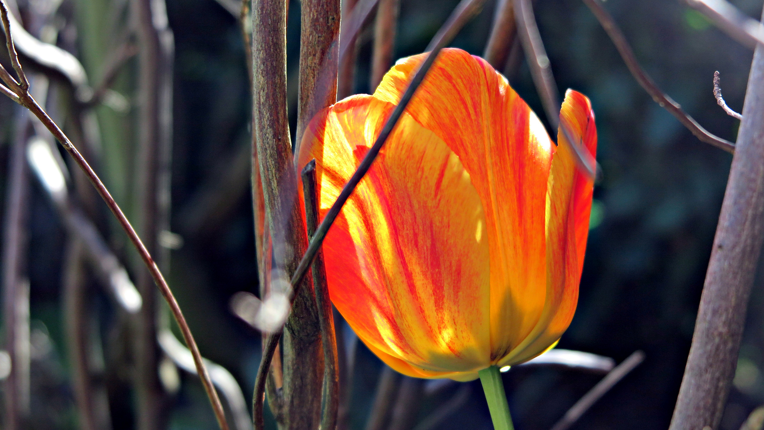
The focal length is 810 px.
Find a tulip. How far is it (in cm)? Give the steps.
Position in the image: (454, 219)
Edge pixels: (423, 54), (475, 376)
Span in the image = √((475 - 423)² + (376 - 54)²) = 326 px
Actual span ≈ 6.5 cm
Depth = focal length × actual span / span in the image = 810 × 6.5 / 326 = 16.2 cm
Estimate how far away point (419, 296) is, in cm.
15.9
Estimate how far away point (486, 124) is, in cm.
16.2
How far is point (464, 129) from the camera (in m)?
0.16
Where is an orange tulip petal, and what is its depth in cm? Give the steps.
Position in the image: (494, 175)
Edge pixels: (450, 49), (537, 322)
Span in the image = √((537 - 450)² + (322 - 49)²) = 287 px
Actual span ≈ 5.7 cm
Depth = focal length × actual span / span in the image = 810 × 5.7 / 287 = 16.1 cm
